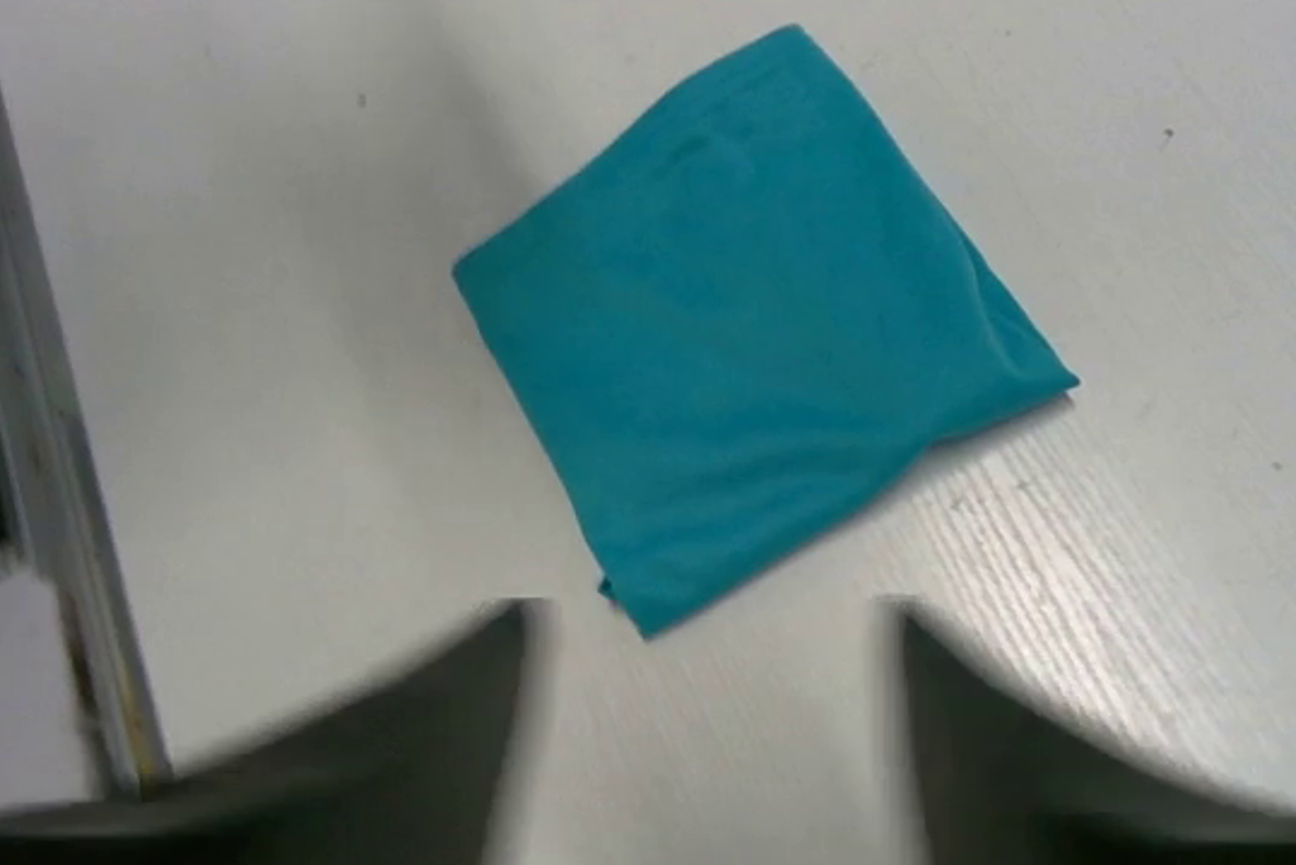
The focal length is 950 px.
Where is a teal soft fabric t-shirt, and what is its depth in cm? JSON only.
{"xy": [743, 316], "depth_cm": 39.1}
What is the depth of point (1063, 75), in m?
0.420
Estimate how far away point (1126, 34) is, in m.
0.418
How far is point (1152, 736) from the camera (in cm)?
34.7
